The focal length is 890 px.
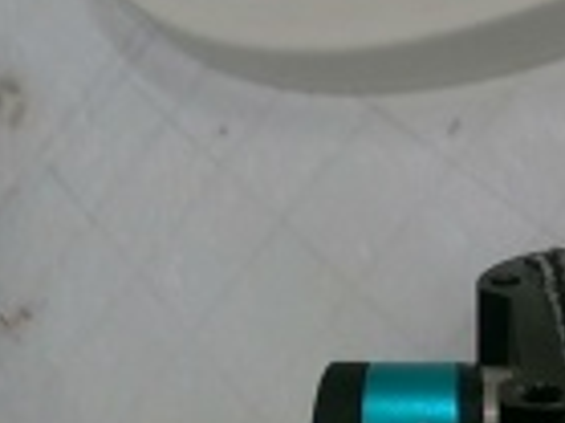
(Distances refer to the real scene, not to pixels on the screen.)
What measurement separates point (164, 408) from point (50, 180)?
0.206 ft

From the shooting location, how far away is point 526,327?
82 mm

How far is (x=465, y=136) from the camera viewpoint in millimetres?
130

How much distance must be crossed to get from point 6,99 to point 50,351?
68 mm

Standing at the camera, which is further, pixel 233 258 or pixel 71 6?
pixel 71 6

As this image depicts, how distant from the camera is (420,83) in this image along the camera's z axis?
0.138 m

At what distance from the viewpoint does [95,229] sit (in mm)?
174

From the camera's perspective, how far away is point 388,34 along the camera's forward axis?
0.134m

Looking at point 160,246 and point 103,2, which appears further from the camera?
point 103,2

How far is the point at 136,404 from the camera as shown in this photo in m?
0.149

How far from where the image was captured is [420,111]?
0.138m

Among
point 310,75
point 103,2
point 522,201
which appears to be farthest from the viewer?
point 103,2

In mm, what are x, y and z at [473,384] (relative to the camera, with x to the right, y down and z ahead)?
(18, 16, 80)

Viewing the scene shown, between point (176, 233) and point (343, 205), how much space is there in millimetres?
34

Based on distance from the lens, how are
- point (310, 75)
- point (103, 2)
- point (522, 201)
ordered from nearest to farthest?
point (522, 201), point (310, 75), point (103, 2)

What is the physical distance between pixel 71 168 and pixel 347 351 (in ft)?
0.268

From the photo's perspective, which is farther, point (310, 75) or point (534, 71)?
point (310, 75)

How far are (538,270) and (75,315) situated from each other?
9.6 cm

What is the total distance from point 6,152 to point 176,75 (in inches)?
1.84

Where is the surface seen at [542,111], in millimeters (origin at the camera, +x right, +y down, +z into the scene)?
(37, -14, 124)

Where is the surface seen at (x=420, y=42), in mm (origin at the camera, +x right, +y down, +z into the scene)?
(21, -25, 131)

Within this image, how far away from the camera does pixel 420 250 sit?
0.417ft

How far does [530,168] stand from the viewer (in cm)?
12.1
